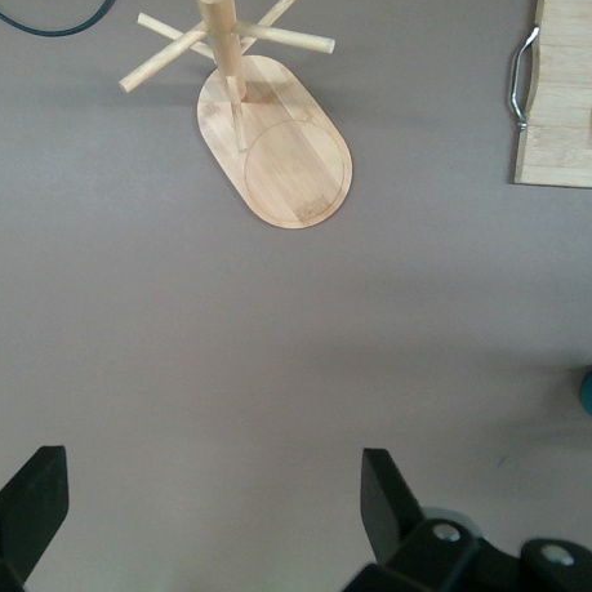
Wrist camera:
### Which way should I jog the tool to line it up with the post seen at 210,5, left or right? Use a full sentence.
To line up with the post seen at 210,5, the gripper must shift left.

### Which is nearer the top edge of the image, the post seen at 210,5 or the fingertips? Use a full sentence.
The post seen at 210,5 is closer to the top edge than the fingertips.

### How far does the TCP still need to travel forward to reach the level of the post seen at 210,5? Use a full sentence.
The post seen at 210,5 lies ahead of the gripper tips, along the gripper axis, by 18.5 cm.

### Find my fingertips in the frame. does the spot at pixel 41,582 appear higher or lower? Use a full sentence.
In the frame, the spot at pixel 41,582 appears lower than the fingertips.

